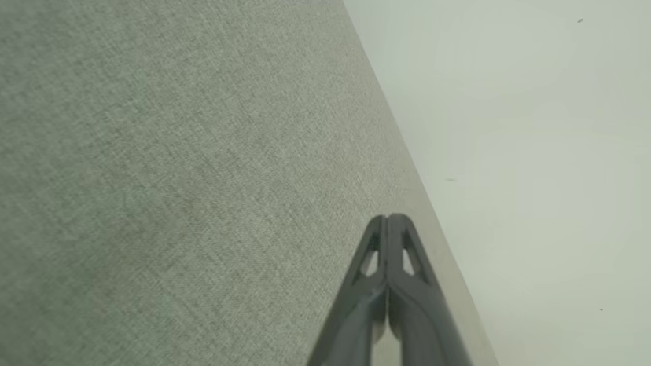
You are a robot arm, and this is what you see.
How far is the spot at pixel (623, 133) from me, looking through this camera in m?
0.521
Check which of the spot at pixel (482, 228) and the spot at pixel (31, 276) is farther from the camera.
spot at pixel (482, 228)
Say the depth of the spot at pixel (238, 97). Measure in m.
0.235
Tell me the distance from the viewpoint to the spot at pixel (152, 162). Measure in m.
0.175
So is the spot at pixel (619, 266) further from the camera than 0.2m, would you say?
yes
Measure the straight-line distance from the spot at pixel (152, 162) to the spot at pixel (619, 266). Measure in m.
0.755
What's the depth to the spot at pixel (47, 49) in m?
0.155
